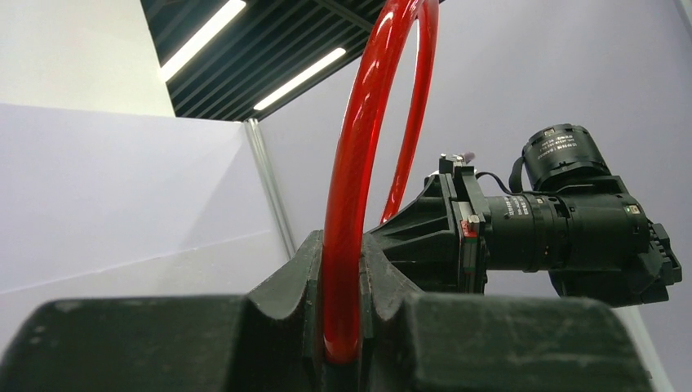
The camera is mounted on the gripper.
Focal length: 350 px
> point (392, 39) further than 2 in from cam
Yep.
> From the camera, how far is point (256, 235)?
40.2 in from the camera.
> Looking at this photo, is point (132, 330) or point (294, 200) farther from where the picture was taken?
Point (294, 200) lies farther out.
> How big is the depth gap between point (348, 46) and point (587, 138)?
My estimate is 102.1 in.
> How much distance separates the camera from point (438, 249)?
Around 8.9 in.
